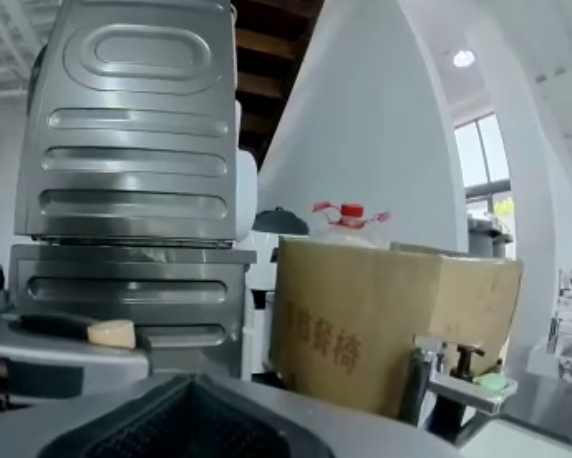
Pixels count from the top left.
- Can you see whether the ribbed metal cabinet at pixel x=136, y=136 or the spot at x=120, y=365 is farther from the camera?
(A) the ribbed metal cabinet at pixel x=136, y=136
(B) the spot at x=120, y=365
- A
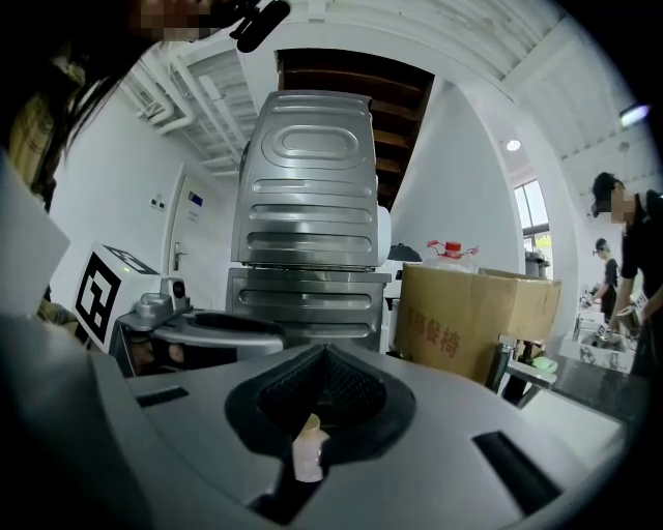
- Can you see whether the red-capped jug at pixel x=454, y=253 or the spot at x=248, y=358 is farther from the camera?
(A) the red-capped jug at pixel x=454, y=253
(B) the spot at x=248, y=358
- A
